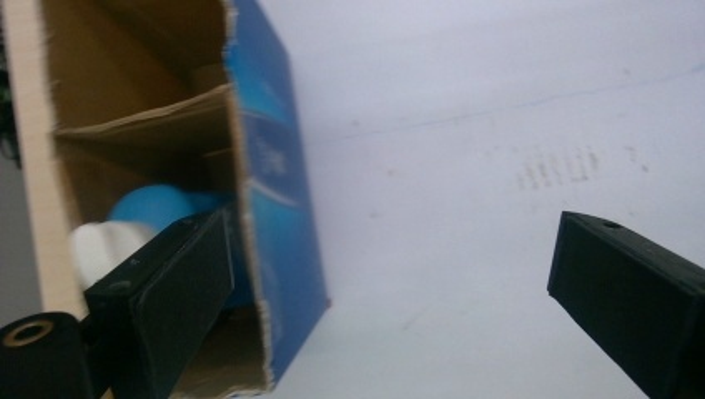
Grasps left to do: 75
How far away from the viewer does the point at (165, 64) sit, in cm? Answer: 27.5
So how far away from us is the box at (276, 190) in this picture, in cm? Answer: 21.1
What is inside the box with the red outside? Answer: The box's outside is blue; a blue and white object is inside.
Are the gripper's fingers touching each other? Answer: No, there is a wide gap between them.
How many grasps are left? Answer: There are 75 grasps left to do.
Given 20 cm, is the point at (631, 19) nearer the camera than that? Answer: no
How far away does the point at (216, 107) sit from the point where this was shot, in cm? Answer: 19.2
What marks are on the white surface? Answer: It has a faint line, small specks and a row of short brownish smudges.
